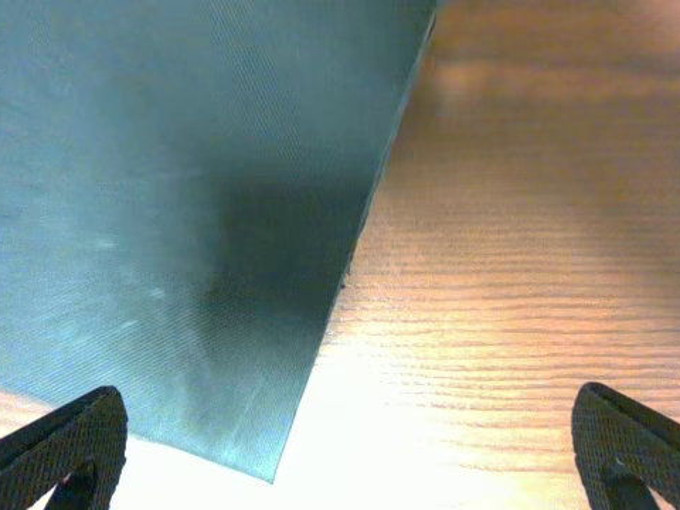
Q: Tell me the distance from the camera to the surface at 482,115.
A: About 8.2 inches.
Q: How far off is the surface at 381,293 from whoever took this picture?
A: About 8.2 inches.
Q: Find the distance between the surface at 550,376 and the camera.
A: About 8.2 inches.
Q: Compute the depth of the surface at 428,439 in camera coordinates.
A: About 8.2 inches.
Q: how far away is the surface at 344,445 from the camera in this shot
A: About 8.2 inches.
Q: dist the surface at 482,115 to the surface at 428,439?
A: About 5.9 inches.
